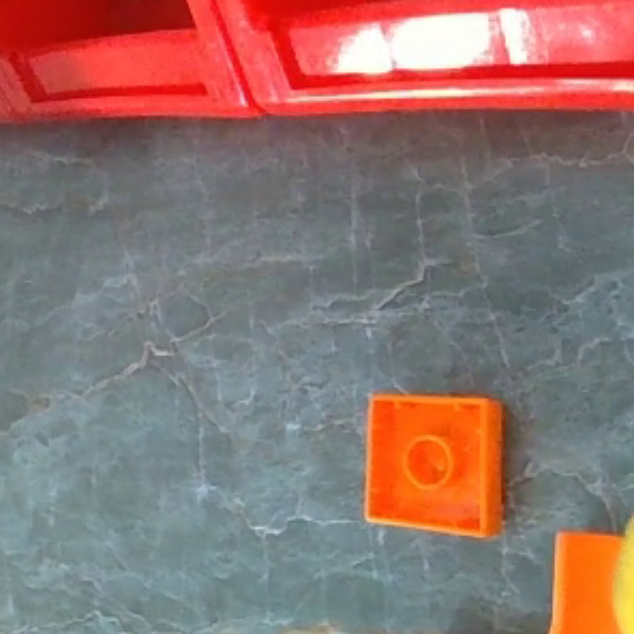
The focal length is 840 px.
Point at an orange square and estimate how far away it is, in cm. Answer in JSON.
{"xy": [433, 474], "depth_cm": 20.7}
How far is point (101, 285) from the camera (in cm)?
31.9
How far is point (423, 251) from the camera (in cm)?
23.3
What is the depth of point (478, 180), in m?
0.226
